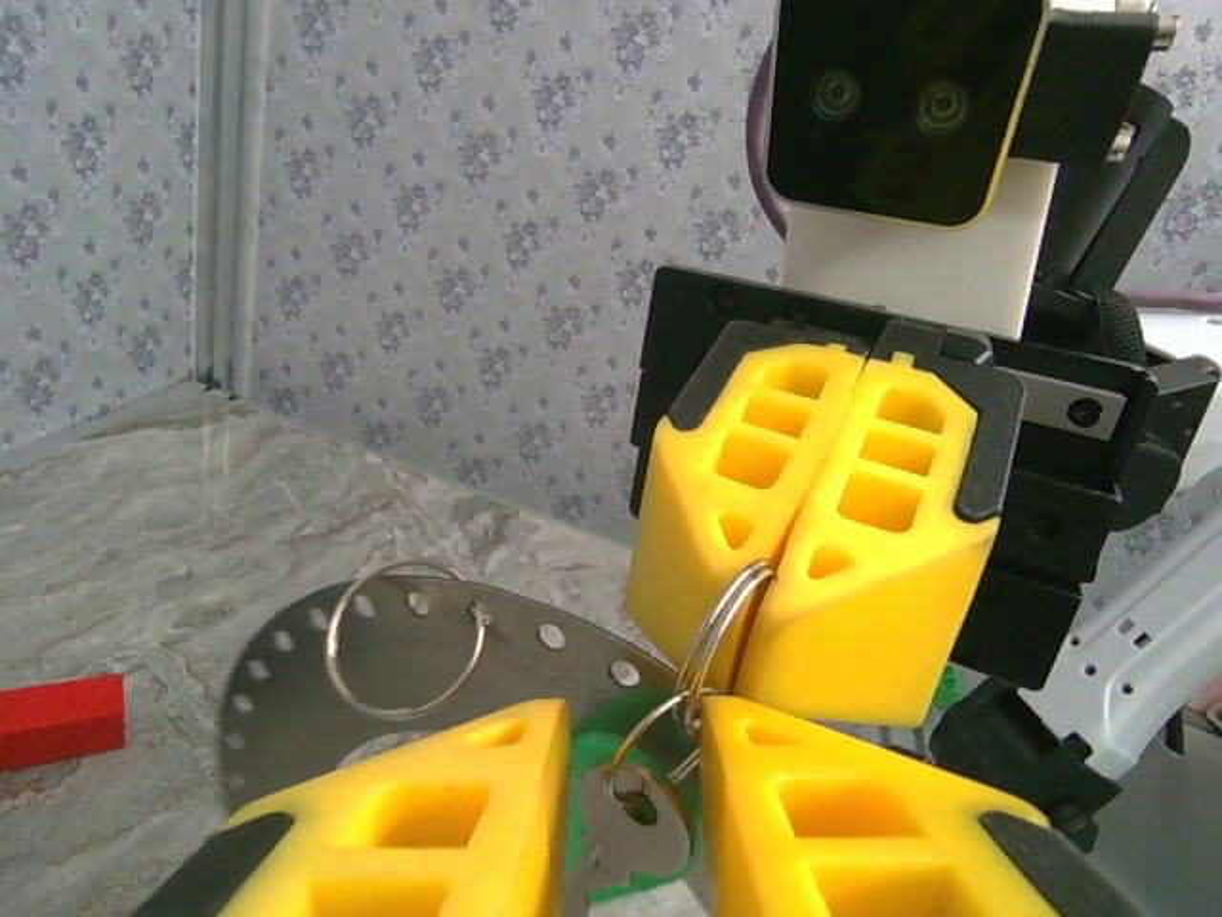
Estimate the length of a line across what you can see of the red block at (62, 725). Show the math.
Actual size ≈ 4.0 cm
Endpoints: (56, 683), (67, 759)
Apparent size = √((67 − 56)² + (759 − 683)²) = 77 px
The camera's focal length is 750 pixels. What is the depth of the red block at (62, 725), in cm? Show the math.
Distance = focal length × actual size / apparent size = 750 × 4.0 / 77 = 39.0 cm
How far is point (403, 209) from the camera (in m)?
0.73
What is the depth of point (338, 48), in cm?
68.0
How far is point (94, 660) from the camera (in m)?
0.45
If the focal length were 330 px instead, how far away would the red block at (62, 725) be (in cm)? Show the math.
Distance = focal length × actual size / apparent size = 330 × 4.0 / 77 = 17.1 cm
